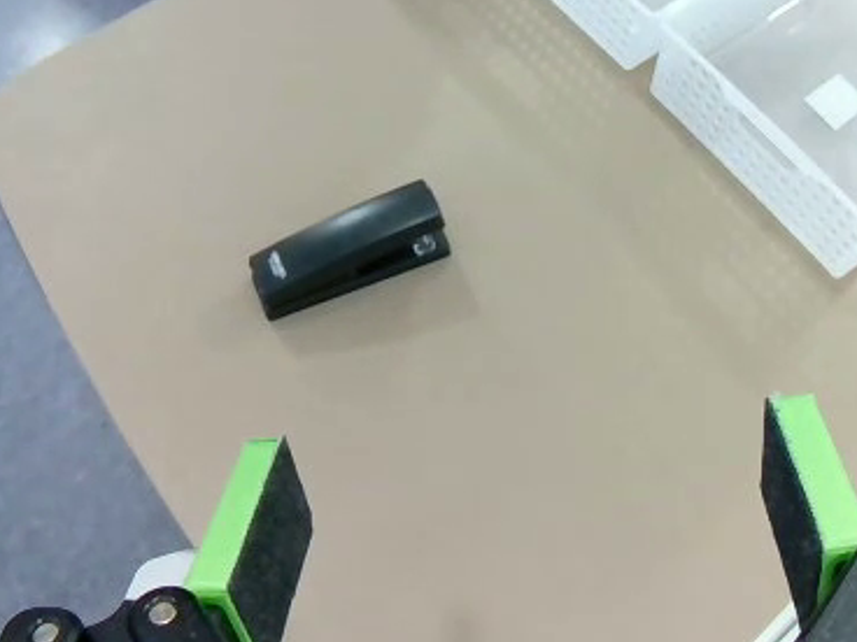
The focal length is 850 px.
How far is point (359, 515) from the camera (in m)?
0.441
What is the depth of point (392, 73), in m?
0.596
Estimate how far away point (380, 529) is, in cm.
43.8
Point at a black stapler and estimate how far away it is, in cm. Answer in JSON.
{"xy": [383, 238], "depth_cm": 48.0}
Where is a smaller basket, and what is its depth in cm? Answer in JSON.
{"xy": [839, 68], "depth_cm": 64.4}
